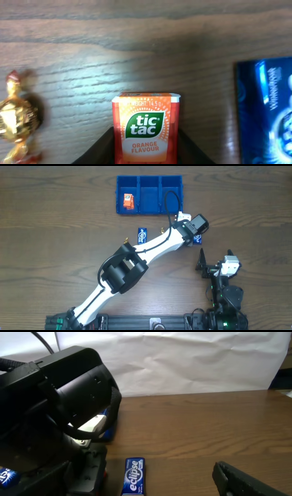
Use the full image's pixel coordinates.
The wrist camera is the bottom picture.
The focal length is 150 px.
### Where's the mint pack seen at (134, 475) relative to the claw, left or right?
I'm going with left.

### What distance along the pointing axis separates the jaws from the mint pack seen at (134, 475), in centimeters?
10.9 cm along the approach axis.

